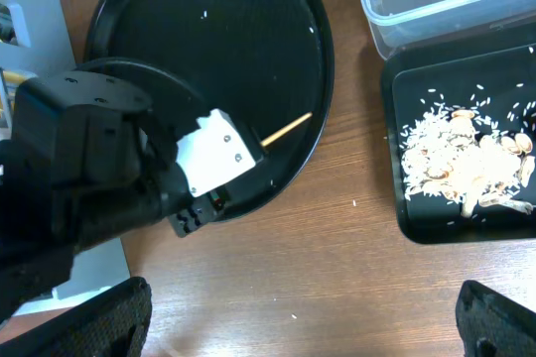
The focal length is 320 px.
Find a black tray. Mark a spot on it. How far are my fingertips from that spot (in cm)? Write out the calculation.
Where the fingertips would meet: at (301, 296), depth: about 9.5 cm
Black tray: at (490, 60), depth: about 31.5 cm
Ahead = object depth - fingertip depth = 31.5 - 9.5 = 22.0 cm
Right of the fingertips: about 18.7 cm
Down from the fingertips: about -15.0 cm
Total distance = sqrt(ahead^2 + right^2 + down^2) = sqrt(22.0^2 + 18.7^2 + (-15.0)^2) = 32.5 cm
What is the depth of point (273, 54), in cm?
38.1
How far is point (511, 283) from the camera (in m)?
0.326
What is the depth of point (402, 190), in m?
0.349
